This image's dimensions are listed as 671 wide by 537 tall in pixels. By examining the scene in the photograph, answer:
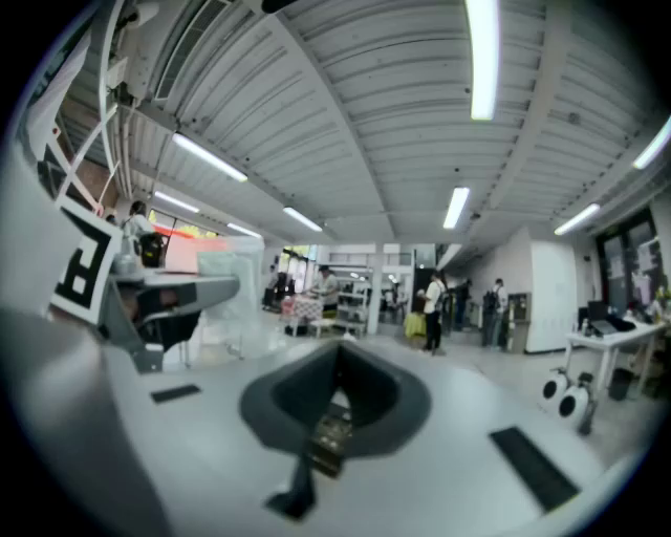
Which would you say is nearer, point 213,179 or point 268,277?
point 213,179

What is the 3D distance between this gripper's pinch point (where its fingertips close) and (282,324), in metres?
4.142

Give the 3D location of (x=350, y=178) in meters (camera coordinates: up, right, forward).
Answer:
(1.379, 0.155, 2.360)

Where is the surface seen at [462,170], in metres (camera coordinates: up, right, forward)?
(1.300, 1.690, 1.665)

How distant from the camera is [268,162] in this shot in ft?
6.815

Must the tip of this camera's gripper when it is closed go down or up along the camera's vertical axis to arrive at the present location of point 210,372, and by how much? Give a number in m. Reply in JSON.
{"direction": "down", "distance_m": 1.095}

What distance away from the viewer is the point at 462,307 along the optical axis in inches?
172.54

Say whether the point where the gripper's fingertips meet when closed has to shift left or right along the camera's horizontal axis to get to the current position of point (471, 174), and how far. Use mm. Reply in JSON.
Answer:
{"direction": "right", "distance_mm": 1865}

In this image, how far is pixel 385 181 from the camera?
2296 mm

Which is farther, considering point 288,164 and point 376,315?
point 376,315

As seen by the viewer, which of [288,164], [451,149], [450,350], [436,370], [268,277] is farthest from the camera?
[268,277]

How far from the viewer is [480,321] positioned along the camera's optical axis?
349.2cm

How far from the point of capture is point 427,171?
188.7cm

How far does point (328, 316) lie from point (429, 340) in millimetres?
2069

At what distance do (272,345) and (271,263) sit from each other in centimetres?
420.6

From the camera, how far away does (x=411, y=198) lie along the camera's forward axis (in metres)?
2.589

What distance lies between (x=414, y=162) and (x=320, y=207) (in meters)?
2.153

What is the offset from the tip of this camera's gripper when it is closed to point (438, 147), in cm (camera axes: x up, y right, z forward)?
(146.1, 118.4, 134.9)

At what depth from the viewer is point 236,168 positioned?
72.45 inches

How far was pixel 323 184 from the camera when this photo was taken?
256.4cm

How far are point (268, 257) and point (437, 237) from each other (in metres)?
5.836

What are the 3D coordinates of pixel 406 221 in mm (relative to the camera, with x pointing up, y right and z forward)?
(988, 1524, 3461)

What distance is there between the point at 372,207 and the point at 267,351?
127.66 inches

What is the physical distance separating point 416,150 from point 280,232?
474.4 cm

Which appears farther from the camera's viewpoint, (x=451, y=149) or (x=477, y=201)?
(x=477, y=201)

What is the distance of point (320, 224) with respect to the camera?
384.1cm

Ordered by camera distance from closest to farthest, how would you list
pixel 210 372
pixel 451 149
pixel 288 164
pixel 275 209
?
pixel 210 372 → pixel 451 149 → pixel 288 164 → pixel 275 209
